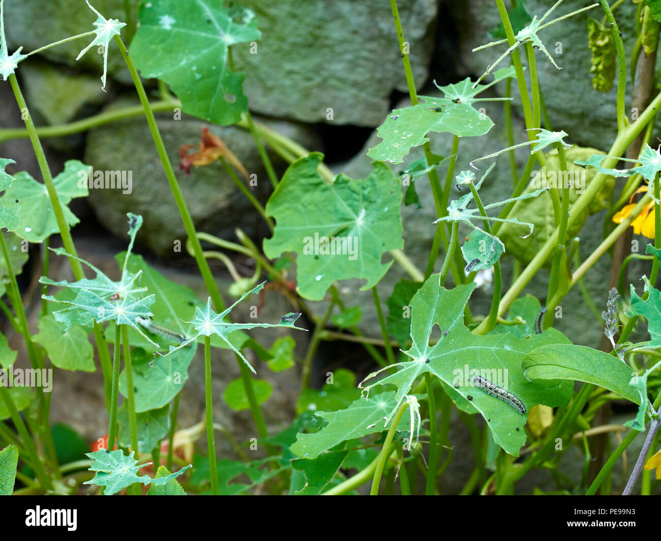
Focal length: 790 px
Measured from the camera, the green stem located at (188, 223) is 0.565m away.
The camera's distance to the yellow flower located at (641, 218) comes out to 0.582m.
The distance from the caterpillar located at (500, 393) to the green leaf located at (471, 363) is 0.027m.
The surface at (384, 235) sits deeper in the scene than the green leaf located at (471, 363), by 0.140m.
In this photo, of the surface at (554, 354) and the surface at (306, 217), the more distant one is the surface at (306, 217).
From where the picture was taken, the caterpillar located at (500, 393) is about 0.476m away.
